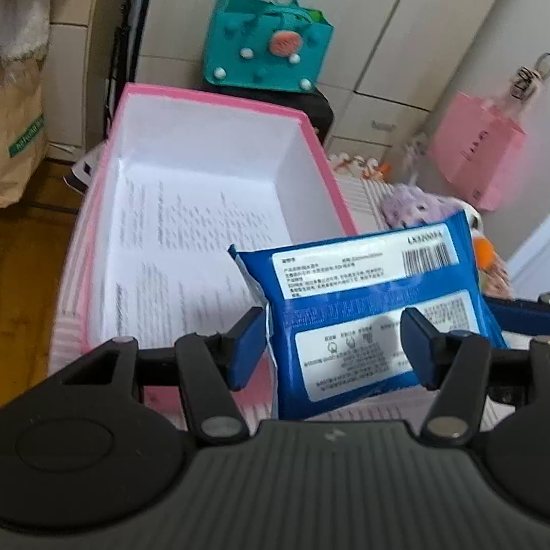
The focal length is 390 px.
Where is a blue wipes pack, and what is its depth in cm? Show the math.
Pixel: (335, 299)
Edge pixels: (350, 238), (394, 390)
Size in pixels = √((394 − 350)² + (390 − 238)²) = 158 px
Real size ≈ 6.9 cm
Distance from the camera = focal length × real size / size in pixels = 390 × 6.9 / 158 = 17.0 cm
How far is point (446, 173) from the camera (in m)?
1.191
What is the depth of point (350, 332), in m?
0.153
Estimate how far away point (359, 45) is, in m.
1.103
